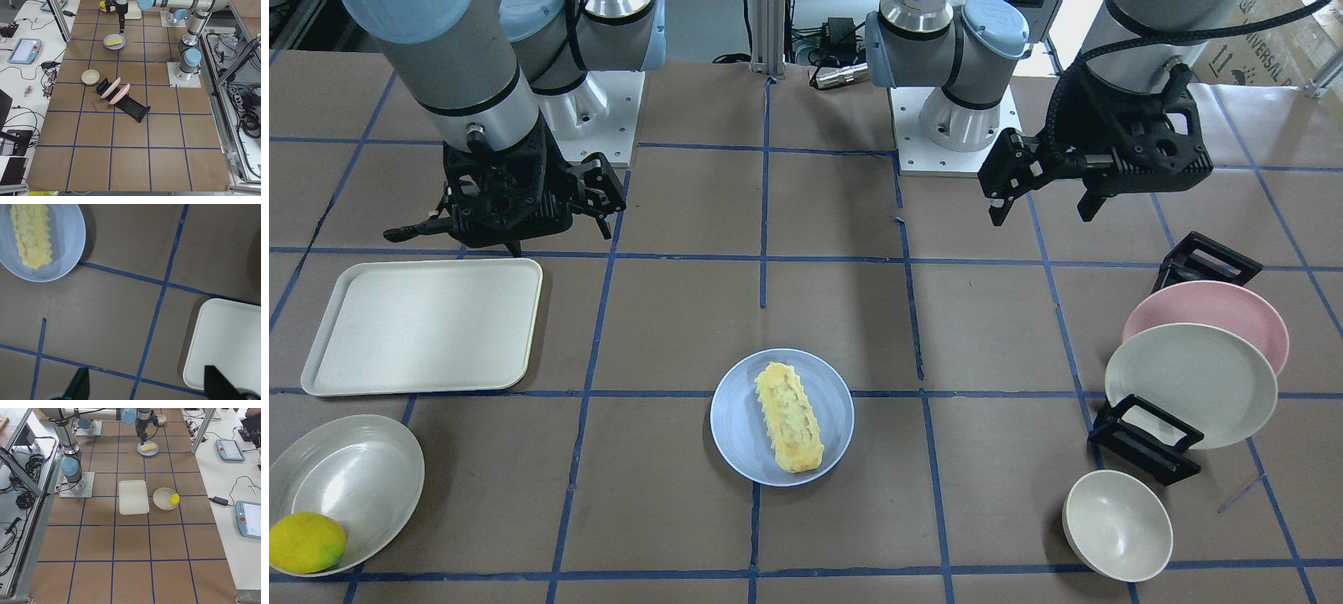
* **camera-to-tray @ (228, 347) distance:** 0.44m
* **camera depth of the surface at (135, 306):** 0.43m
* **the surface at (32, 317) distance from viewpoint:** 0.44m
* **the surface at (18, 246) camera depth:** 0.37m
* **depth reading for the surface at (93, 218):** 0.39m
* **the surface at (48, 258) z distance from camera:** 0.37m
